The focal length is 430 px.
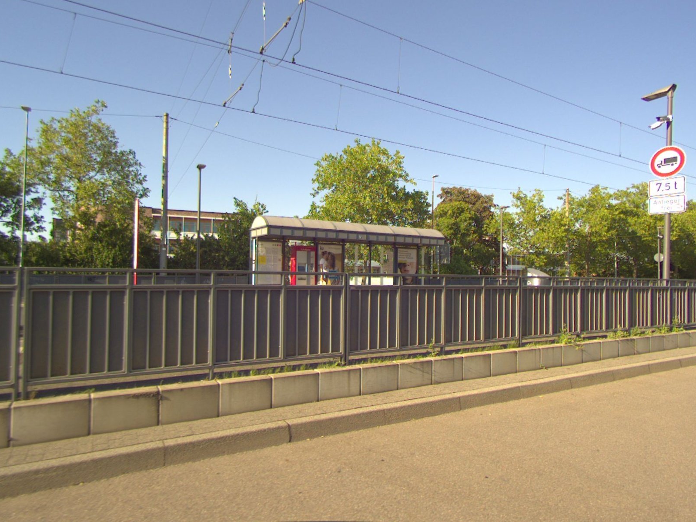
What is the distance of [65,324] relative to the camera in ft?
10.6

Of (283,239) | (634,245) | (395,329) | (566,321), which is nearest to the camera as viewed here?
(395,329)

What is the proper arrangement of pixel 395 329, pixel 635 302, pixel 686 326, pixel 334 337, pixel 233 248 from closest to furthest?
pixel 334 337 → pixel 395 329 → pixel 635 302 → pixel 686 326 → pixel 233 248

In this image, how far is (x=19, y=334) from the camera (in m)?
3.07

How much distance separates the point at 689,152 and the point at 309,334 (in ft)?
27.9

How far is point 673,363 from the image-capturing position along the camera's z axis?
292 inches

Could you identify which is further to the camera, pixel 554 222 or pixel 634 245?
pixel 634 245

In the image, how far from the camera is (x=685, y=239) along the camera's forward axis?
65367mm

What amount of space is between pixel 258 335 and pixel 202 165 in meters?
12.2

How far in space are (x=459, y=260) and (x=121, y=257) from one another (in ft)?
98.8

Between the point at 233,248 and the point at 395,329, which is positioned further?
the point at 233,248

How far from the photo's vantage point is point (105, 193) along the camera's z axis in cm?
2477

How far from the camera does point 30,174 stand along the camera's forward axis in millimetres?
24444

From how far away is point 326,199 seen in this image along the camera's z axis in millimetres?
34363

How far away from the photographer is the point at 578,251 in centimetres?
5544

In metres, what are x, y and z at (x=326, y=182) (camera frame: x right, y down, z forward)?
(-1.77, -6.09, 34.56)

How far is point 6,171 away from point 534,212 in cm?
4461

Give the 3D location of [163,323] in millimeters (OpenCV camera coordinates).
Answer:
(-1583, 513, 3599)

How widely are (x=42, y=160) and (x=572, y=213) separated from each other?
56.2 metres

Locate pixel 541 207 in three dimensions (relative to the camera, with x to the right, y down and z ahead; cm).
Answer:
(2139, -567, 4844)

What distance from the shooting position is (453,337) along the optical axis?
5.45 meters

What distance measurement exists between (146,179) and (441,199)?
38185mm

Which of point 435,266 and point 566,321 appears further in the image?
point 435,266
